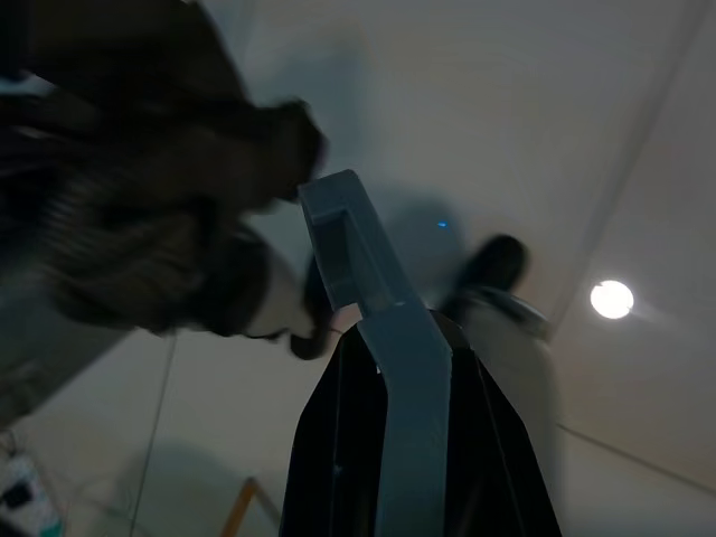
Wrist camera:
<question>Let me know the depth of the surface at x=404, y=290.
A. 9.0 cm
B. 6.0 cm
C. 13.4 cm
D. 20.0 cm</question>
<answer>A</answer>
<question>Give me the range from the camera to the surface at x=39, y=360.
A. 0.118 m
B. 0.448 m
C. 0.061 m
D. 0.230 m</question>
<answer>D</answer>
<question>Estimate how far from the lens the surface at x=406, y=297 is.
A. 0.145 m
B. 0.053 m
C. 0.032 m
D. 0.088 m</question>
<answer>D</answer>
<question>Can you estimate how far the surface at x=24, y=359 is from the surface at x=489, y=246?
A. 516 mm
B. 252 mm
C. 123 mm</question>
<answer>A</answer>
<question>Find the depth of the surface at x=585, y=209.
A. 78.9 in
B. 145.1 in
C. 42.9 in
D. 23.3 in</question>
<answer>D</answer>
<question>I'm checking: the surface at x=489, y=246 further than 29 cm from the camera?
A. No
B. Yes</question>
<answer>B</answer>
